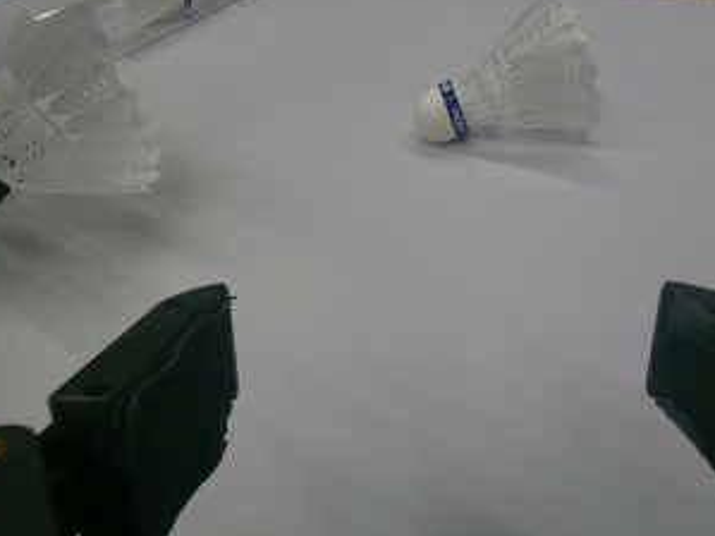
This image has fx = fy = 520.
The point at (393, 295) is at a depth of 187 mm.
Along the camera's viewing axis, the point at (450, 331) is 172 mm out.
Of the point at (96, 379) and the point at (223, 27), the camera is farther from the point at (223, 27).
